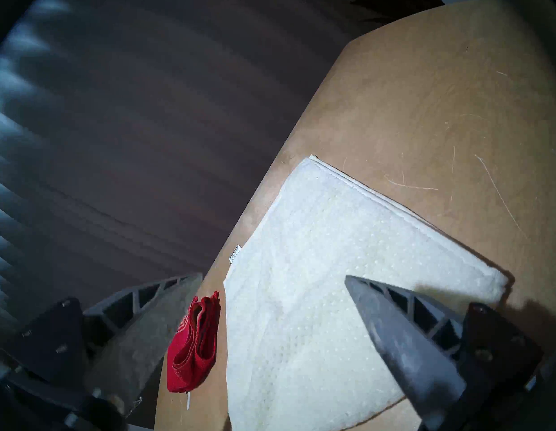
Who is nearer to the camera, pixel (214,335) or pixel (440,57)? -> pixel (440,57)
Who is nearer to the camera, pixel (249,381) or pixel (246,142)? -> pixel (249,381)
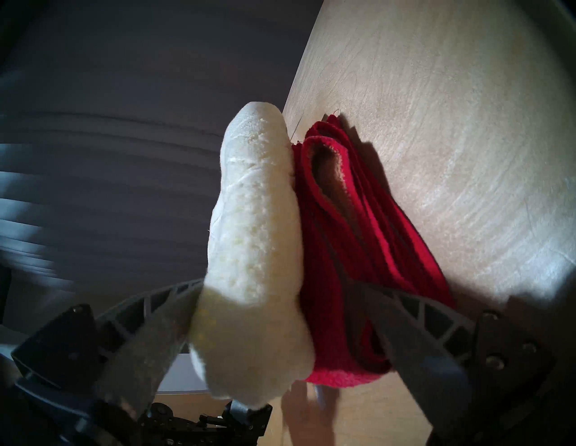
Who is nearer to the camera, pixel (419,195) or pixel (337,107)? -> pixel (419,195)
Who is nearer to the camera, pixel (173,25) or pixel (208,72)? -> pixel (173,25)
